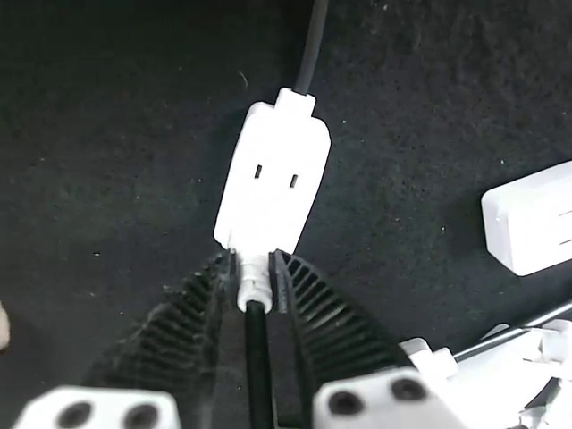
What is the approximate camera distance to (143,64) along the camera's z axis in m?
0.130

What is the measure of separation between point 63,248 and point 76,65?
71mm

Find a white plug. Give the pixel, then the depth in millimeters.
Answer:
[252, 284], 121 millimeters

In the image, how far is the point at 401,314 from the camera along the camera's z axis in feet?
0.602

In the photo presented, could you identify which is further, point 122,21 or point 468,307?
point 468,307

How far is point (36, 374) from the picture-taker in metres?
0.190

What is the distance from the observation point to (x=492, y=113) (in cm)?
14.2

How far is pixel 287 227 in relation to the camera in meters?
0.144

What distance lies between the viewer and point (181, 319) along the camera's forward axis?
0.097m

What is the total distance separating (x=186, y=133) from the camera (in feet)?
0.463

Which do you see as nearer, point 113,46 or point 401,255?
point 113,46

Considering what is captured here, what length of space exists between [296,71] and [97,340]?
0.472 ft

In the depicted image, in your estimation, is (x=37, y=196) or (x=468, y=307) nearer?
(x=37, y=196)

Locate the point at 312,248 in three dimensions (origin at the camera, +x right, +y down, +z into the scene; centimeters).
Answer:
(1.3, 1.6, 16.5)

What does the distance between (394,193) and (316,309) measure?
0.072 m

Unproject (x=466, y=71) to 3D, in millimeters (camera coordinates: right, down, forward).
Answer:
(61, -46, 135)

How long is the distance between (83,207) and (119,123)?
37mm

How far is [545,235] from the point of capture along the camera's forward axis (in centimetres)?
14.2

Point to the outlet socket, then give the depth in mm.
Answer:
(273, 174), 136 mm
